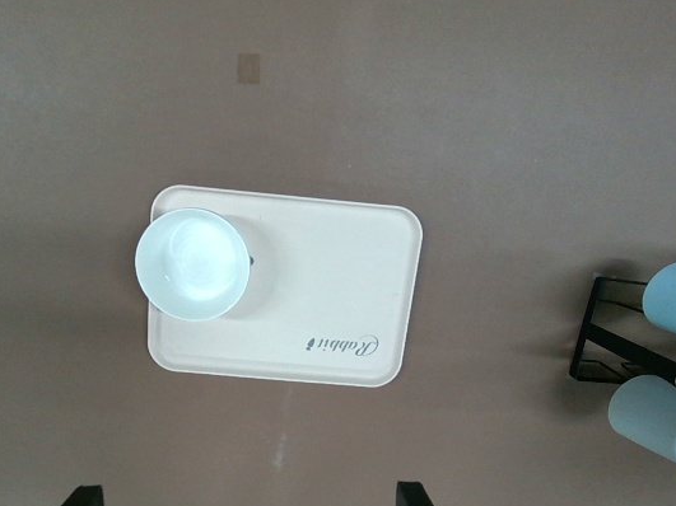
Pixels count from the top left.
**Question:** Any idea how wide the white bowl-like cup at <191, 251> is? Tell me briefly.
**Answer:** Around 118 mm across.

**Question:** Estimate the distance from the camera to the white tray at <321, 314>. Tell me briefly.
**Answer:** I'd estimate 590 mm.

